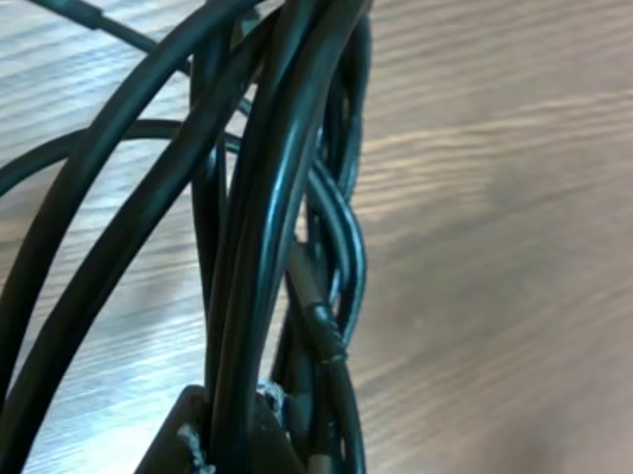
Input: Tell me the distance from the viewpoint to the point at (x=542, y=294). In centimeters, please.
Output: around 48.2 centimeters
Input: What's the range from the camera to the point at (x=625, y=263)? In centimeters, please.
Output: around 52.2 centimeters
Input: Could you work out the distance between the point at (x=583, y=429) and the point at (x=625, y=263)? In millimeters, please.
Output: around 148 millimeters
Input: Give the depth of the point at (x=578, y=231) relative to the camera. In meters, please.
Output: around 0.493 meters
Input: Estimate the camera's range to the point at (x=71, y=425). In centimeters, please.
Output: around 32.2 centimeters
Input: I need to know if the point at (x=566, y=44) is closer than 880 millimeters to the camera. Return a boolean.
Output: true
